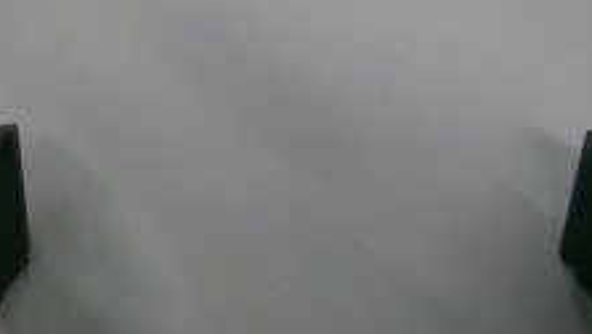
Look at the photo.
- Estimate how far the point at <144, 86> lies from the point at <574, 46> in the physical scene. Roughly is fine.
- 8 cm
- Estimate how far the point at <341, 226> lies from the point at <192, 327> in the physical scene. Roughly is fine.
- 4 cm
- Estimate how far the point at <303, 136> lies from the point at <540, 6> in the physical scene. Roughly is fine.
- 6 cm
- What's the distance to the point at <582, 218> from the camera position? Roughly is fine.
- 9 cm
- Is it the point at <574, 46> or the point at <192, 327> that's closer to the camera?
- the point at <192, 327>
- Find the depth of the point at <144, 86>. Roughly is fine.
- 10 cm
